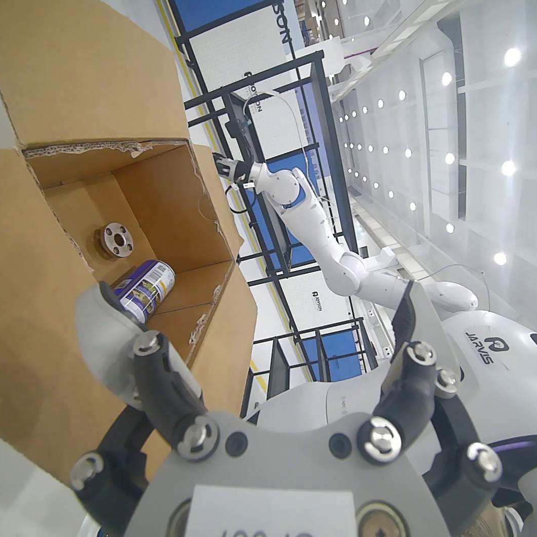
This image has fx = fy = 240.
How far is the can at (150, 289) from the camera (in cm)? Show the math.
Actual size ≈ 6.0 cm
Endpoints: (131, 273), (162, 300)
Apparent size = √((162 - 131)² + (300 - 273)²) = 41 px
Distance from the camera = focal length · actual size / apparent size = 240 · 6.0 / 41 = 35.1 cm
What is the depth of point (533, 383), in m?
0.335
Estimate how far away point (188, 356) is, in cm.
27.9
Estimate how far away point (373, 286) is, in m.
0.701
